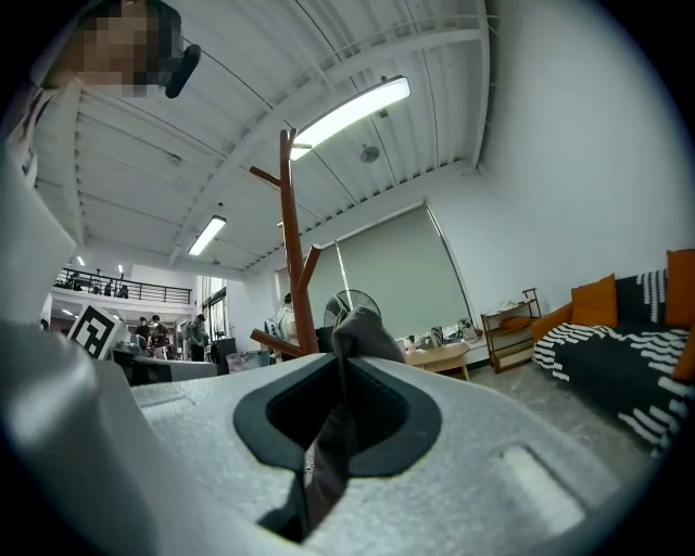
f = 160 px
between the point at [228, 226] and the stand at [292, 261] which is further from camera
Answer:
The point at [228, 226].
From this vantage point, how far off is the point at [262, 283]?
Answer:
3.69m.
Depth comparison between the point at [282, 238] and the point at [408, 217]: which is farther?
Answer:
The point at [282, 238].
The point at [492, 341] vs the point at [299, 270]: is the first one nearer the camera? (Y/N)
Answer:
N.
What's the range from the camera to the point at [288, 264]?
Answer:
0.31m.
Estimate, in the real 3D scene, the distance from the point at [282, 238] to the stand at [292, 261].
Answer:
3.20m.
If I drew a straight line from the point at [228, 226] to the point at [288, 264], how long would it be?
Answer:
2.92m.
